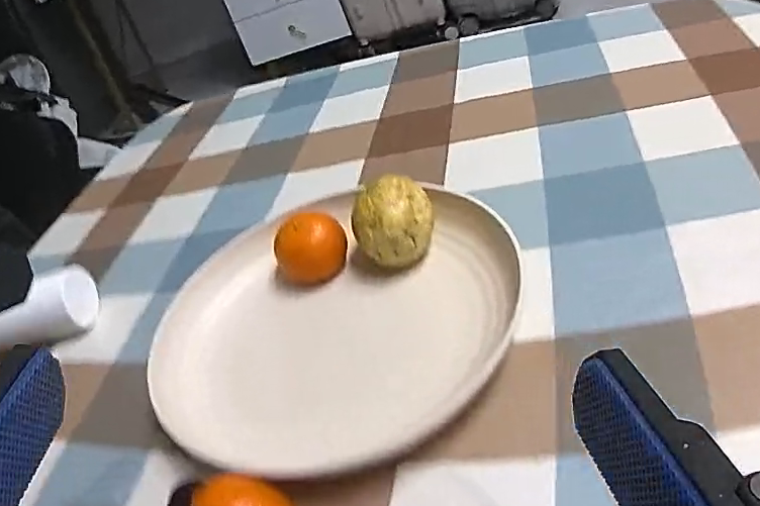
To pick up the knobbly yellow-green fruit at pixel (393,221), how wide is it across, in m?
0.045
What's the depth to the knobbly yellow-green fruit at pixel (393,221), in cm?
33.4
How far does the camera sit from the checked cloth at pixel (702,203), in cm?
30.4
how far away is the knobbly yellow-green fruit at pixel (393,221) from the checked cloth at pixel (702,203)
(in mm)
180
